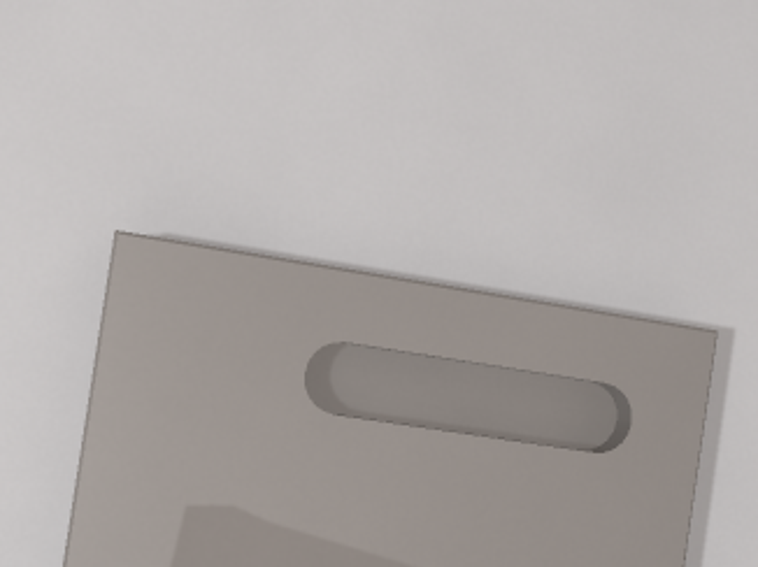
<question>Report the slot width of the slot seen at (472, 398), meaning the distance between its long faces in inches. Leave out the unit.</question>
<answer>0.4</answer>
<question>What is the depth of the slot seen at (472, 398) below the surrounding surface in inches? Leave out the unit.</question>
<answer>0.2</answer>
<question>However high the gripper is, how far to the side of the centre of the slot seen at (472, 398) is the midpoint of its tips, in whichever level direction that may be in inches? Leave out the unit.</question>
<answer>1.0</answer>
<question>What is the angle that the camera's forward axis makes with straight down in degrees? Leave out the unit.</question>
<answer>12</answer>
